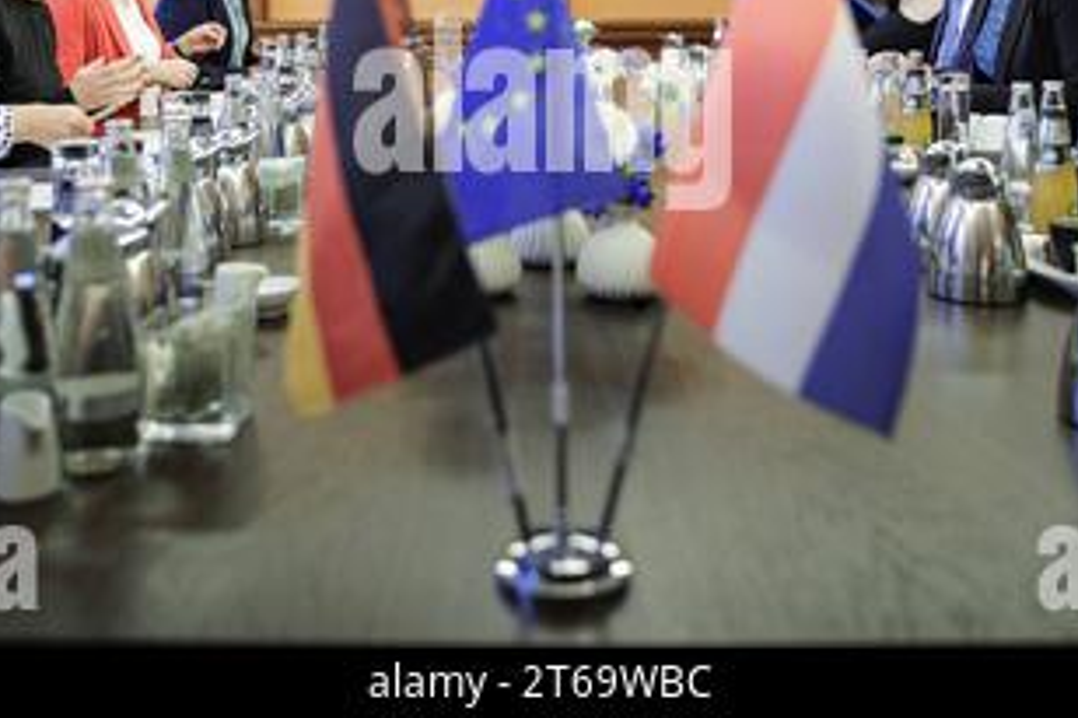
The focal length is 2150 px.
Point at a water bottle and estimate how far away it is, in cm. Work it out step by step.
Pixel: (96, 344)
Edge pixels: (96, 180), (99, 474)
Span in pixels = √((99 - 96)² + (474 - 180)²) = 294 px
Real span ≈ 20.4 cm
Depth = focal length × real span / span in pixels = 2150 × 20.4 / 294 = 149.2 cm
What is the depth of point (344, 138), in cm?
129.1
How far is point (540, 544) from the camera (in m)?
1.332
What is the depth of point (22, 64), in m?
3.662
